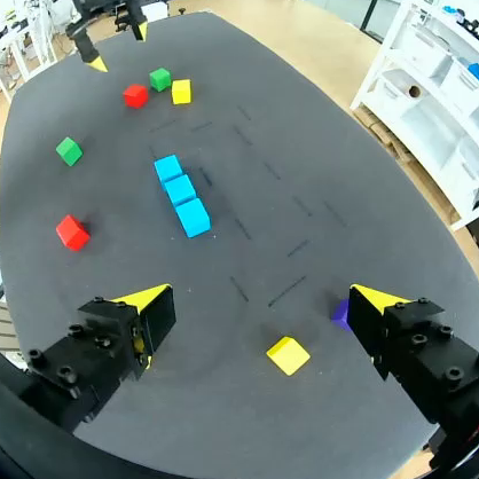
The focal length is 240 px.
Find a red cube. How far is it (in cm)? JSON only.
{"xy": [70, 229], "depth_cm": 21.8}
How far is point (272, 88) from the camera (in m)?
0.42
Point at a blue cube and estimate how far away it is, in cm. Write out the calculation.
Location: (191, 214)
Opposite edges: (186, 202), (201, 233)
Size in the image = sqrt((201 - 186)^2 + (233 - 202)^2) = 34 px
True size: about 3.9 cm
Depth = focal length * true size / size in the image = 240 * 3.9 / 34 = 27.5 cm
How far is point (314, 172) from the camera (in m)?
0.35
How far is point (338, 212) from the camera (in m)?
0.32
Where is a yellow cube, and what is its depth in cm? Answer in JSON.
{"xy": [287, 354], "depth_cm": 20.5}
